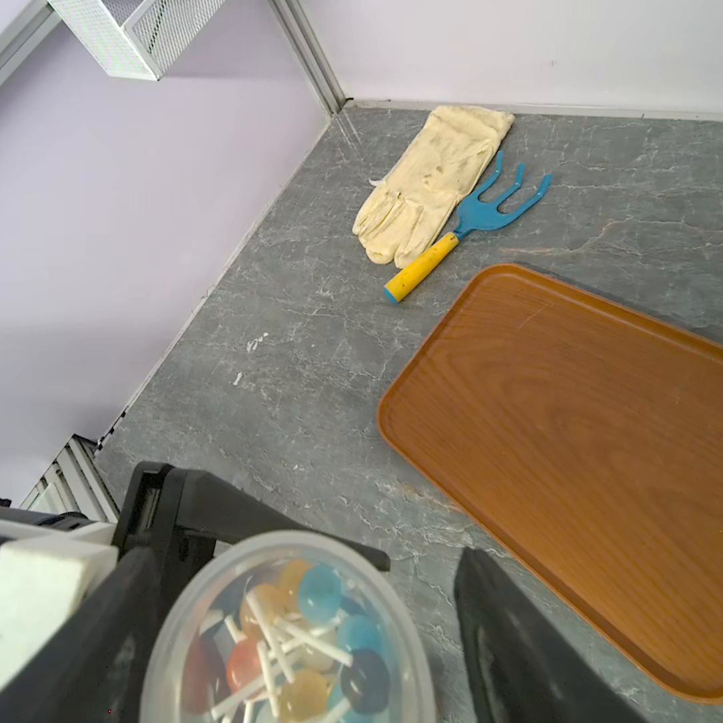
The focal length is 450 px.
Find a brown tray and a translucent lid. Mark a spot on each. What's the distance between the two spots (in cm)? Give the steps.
Brown tray: pixel (674, 478), depth ≈ 33.3 cm
Translucent lid: pixel (287, 594), depth ≈ 10.5 cm
Offset in the image plane ≈ 28.4 cm
Depth offset = 33.3 - 10.5 = 22.8 cm
Total distance = sqrt(offset in the image plane^2 + depth offset^2) = sqrt(28.4^2 + 22.8^2) = 36.4 cm
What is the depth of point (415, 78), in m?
0.687
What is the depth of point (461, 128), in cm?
61.1
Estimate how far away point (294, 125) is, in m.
0.808
